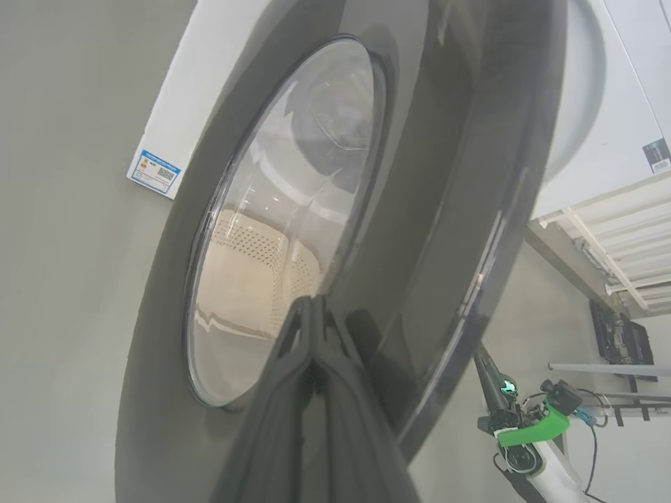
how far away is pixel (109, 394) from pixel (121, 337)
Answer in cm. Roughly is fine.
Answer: approx. 9 cm
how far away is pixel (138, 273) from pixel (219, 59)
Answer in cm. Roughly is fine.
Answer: approx. 40 cm
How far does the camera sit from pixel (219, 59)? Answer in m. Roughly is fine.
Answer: approx. 0.36 m
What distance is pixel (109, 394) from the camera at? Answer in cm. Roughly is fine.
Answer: approx. 51 cm
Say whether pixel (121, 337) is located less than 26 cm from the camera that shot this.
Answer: no
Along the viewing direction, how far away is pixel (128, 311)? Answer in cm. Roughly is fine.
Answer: approx. 56 cm
